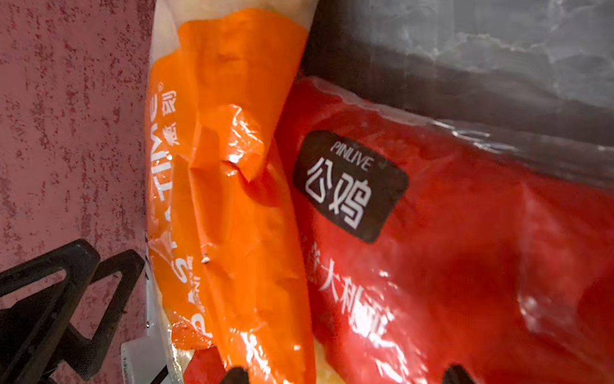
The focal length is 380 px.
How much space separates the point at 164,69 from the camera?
19.9 centimetres

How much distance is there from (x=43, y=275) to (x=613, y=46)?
247mm

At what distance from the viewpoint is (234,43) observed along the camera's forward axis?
0.471 ft

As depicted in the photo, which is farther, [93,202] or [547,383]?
[93,202]

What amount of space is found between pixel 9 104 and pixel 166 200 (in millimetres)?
361

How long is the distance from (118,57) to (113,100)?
0.170 feet

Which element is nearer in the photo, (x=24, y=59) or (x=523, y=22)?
(x=523, y=22)

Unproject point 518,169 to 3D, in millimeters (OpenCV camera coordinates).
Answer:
(57, -6, 99)

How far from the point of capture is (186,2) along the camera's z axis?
0.561 feet

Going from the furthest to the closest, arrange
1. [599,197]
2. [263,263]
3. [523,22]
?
[263,263], [523,22], [599,197]

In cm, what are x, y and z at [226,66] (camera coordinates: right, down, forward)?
(-2.9, -4.4, 14.4)

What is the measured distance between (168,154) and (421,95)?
0.131m

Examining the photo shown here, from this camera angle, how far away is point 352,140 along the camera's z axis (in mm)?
135

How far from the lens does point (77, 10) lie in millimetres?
450

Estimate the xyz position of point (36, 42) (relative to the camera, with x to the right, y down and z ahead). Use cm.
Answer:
(-29.7, -15.7, 44.3)

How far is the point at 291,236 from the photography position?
139 millimetres

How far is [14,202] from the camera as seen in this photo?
0.496 metres

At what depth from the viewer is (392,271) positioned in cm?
11.4

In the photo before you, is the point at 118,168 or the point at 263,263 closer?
the point at 263,263

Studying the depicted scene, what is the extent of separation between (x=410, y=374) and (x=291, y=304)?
45 mm

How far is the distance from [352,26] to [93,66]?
41.6 centimetres

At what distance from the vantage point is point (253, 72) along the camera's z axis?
141 millimetres

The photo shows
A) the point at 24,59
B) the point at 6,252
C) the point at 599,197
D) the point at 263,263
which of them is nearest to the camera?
the point at 599,197
